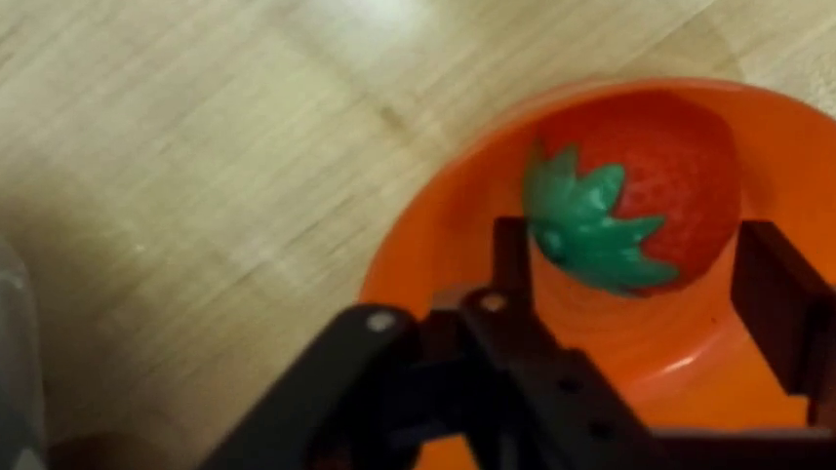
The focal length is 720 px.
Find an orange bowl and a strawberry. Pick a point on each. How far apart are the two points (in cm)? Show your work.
Orange bowl: pixel (666, 342), depth ≈ 19.4 cm
Strawberry: pixel (631, 174), depth ≈ 14.6 cm
Difference across the image ≈ 4.8 cm
Depth difference = 19.4 - 14.6 = 4.8 cm
Straight-line distance = √(difference across the image² + depth difference²) = √(4.8² + 4.8²) = 6.8 cm
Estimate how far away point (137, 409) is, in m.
0.198
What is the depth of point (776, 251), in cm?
14.7
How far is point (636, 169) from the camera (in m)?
0.146
